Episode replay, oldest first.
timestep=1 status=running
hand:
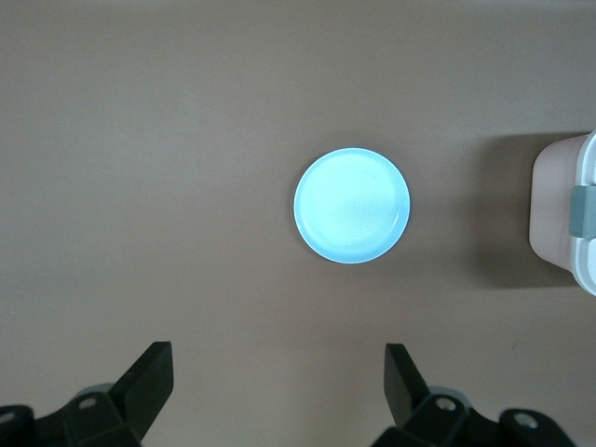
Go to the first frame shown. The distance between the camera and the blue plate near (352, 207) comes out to 0.593 m.
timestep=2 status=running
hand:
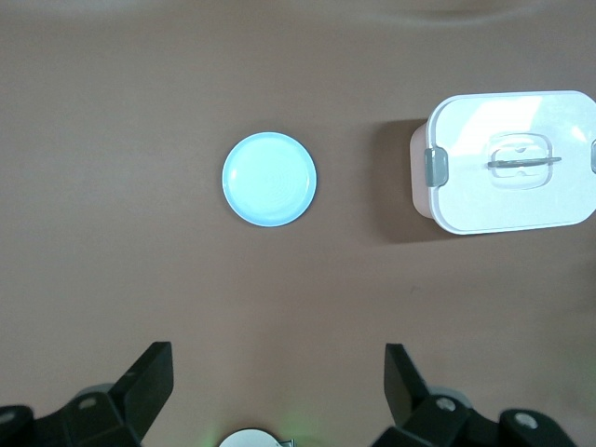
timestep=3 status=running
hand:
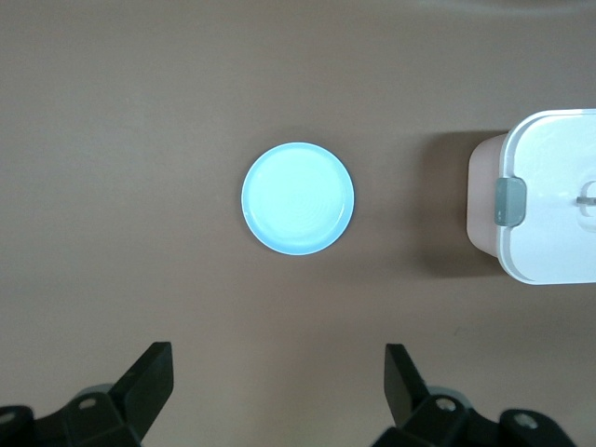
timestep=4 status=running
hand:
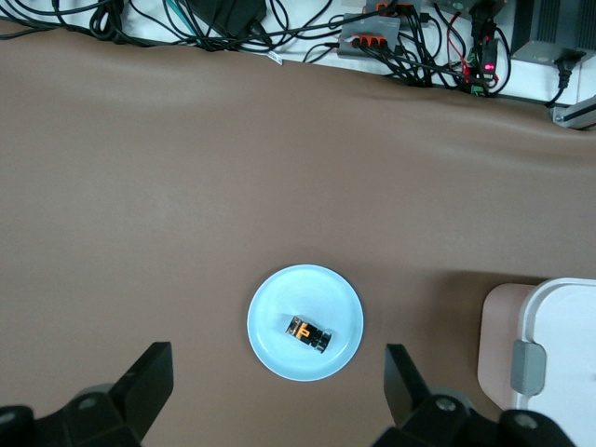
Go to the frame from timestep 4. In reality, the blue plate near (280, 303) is 0.187 m wide.
